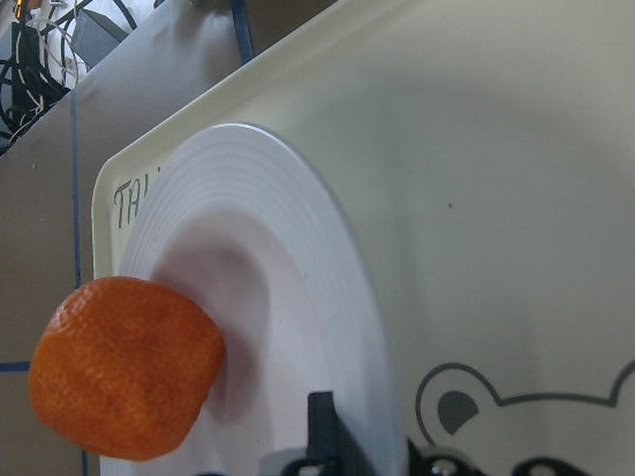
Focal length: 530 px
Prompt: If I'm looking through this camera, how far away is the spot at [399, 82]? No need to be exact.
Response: 8 in

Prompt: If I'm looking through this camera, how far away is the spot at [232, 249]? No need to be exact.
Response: 9 in

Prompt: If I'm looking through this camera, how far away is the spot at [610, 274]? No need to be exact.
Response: 6 in

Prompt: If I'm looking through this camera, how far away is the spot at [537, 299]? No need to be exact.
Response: 7 in

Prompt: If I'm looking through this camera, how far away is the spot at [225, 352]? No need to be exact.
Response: 10 in

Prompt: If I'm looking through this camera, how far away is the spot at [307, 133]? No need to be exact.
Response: 10 in

